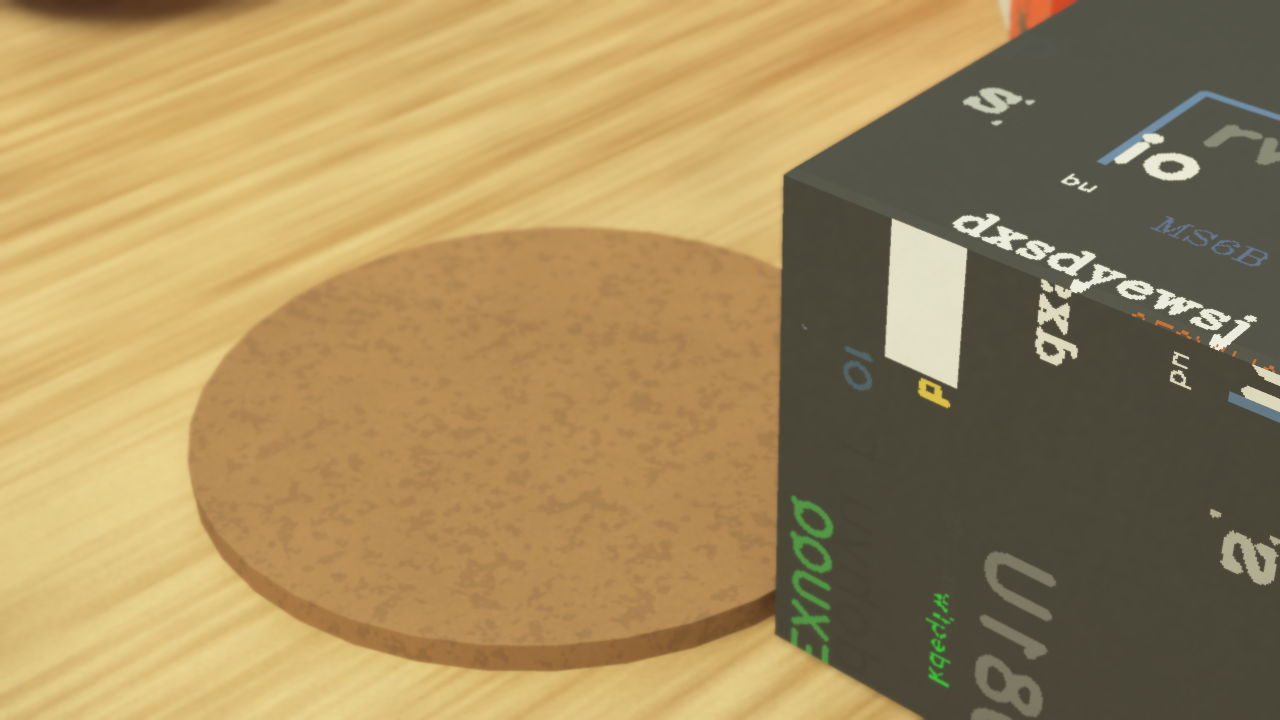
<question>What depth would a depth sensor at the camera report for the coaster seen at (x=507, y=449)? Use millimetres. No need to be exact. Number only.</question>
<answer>284</answer>
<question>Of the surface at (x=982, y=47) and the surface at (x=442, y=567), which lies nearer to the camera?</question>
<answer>surface at (x=442, y=567)</answer>
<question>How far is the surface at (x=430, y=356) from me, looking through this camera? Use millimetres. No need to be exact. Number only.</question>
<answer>303</answer>
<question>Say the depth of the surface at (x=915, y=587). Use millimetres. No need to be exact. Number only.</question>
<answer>237</answer>
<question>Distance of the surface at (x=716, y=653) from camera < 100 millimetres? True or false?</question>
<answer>false</answer>
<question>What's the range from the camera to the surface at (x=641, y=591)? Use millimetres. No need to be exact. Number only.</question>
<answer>260</answer>
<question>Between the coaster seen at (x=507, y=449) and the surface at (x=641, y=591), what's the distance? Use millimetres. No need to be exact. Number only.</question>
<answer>34</answer>
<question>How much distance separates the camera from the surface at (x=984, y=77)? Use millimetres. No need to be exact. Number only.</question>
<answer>238</answer>
